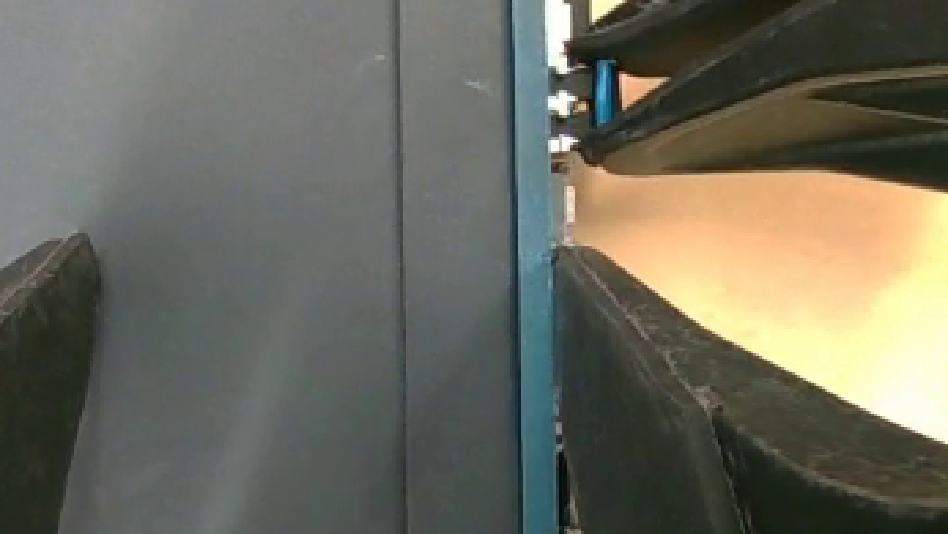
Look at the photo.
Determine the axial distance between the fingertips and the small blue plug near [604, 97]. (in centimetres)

around 2.4 centimetres

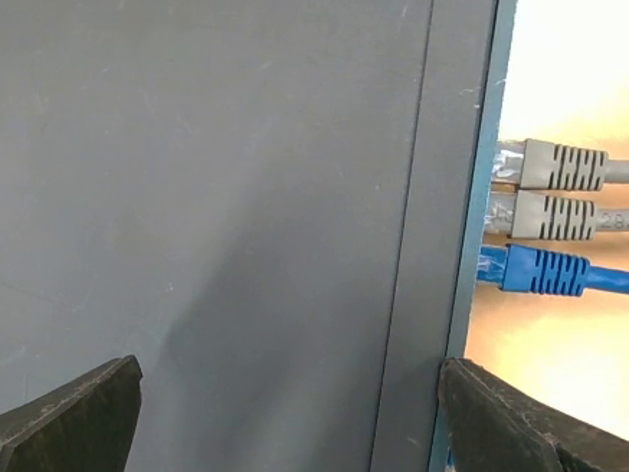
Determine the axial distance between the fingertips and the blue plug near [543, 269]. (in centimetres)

around 2.1 centimetres

